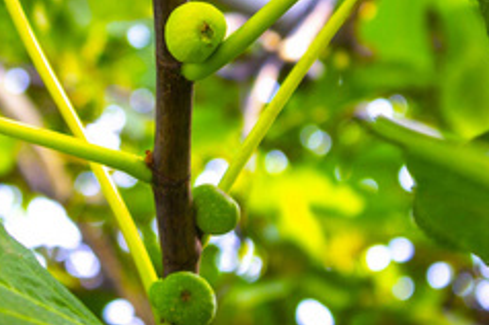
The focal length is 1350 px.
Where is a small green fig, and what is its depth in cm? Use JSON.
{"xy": [194, 31], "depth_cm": 31.4}
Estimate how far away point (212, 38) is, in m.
0.316
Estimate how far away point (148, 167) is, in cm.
34.1
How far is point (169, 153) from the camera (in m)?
0.336
